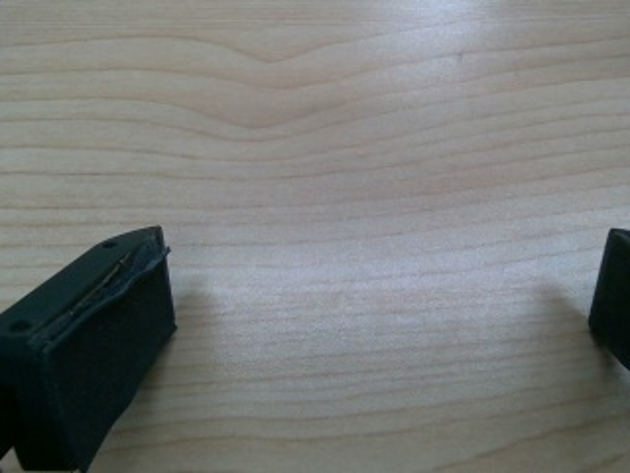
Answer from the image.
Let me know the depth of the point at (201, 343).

About 9.9 centimetres.

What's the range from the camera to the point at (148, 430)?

Depth: 9.2 centimetres.

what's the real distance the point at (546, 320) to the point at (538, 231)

Roughly 2.2 centimetres.

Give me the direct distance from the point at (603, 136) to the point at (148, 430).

approx 13.6 centimetres

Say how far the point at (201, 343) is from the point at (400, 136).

About 7.4 centimetres, straight-line.

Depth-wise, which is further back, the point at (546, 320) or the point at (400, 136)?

The farther one is the point at (400, 136).

